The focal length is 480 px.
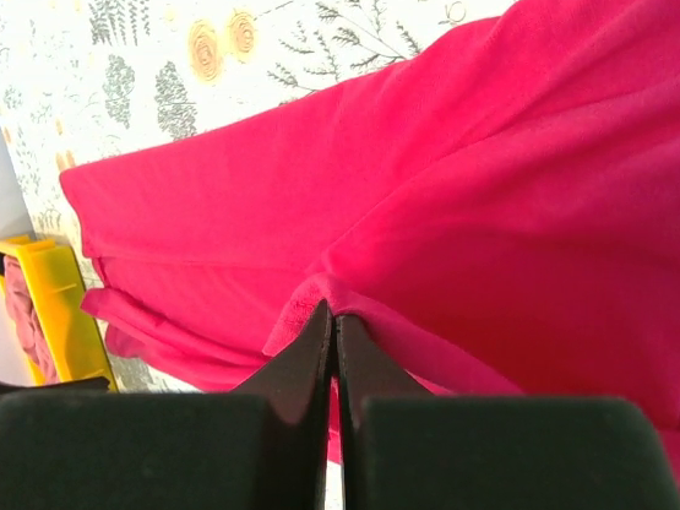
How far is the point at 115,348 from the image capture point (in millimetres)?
549

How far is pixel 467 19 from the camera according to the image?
17.1 centimetres

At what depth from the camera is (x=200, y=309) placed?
39.1cm

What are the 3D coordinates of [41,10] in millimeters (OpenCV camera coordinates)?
(-289, -236, 456)

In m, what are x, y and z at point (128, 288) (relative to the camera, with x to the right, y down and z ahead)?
(-0.223, 0.035, 0.506)

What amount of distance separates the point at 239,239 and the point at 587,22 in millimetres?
228

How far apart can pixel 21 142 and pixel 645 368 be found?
755 mm

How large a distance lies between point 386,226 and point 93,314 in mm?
443

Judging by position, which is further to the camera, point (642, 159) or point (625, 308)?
point (625, 308)

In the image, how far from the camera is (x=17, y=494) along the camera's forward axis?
30mm

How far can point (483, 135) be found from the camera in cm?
16.8

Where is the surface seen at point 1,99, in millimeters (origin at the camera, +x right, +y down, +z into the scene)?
(-468, -215, 655)

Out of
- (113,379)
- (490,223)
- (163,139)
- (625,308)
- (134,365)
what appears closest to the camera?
(625,308)

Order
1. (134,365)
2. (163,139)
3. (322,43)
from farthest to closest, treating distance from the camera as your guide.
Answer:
(134,365) > (163,139) > (322,43)

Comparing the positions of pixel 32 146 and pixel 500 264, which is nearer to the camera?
pixel 500 264

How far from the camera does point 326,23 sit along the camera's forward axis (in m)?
0.22

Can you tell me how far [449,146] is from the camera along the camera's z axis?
0.590 ft

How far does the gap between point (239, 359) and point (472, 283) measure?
0.22 metres

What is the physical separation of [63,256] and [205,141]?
414 mm

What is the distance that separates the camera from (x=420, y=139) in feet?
0.62

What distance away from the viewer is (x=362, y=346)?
10.4 cm

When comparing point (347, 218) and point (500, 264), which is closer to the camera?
point (500, 264)
